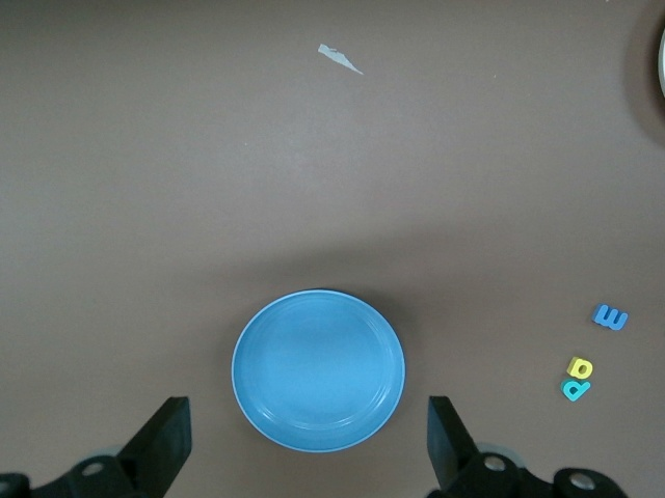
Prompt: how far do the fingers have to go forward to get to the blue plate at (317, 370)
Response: 30.5 cm

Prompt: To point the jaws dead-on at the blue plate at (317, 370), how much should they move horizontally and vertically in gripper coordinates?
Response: 1.2 cm left and 10.4 cm down

